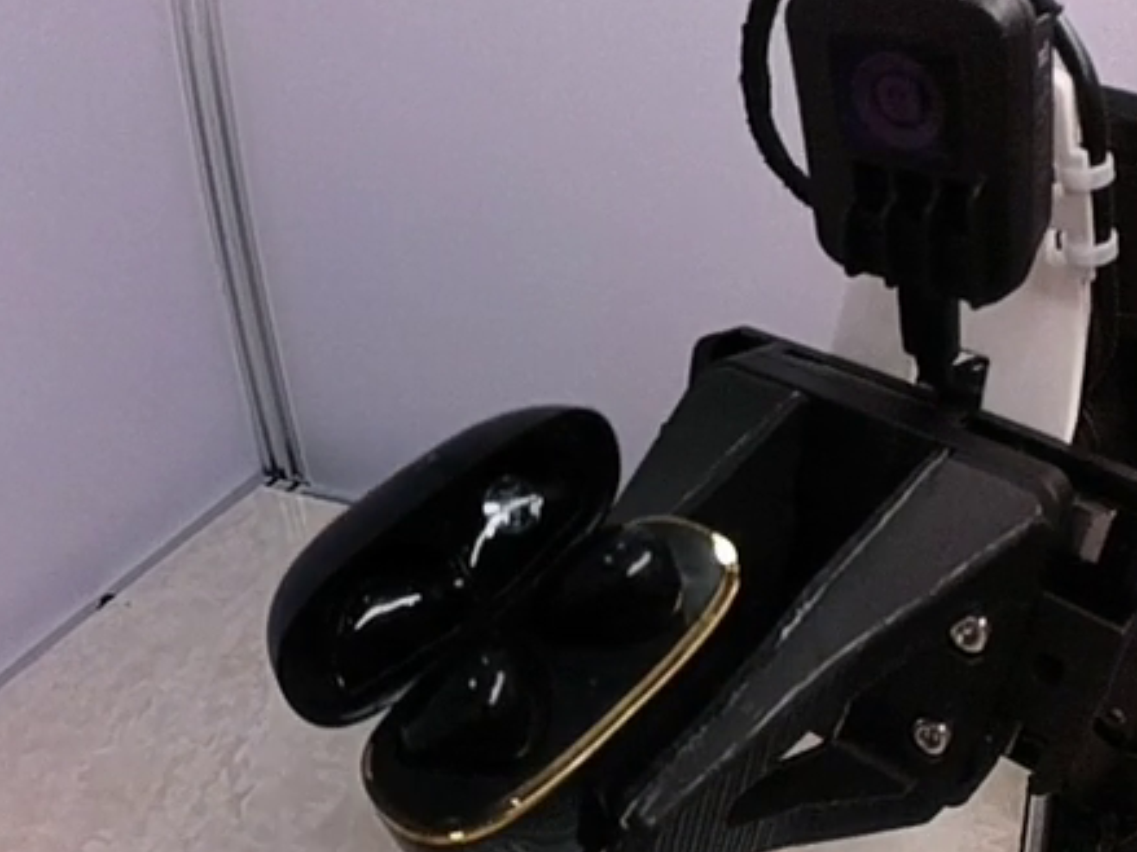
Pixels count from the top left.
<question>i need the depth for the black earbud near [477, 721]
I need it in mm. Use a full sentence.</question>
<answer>The black earbud near [477, 721] sits 94 mm from the camera.</answer>
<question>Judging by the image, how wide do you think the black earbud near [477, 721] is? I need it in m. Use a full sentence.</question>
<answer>The estimated width of the black earbud near [477, 721] is 0.014 m.</answer>
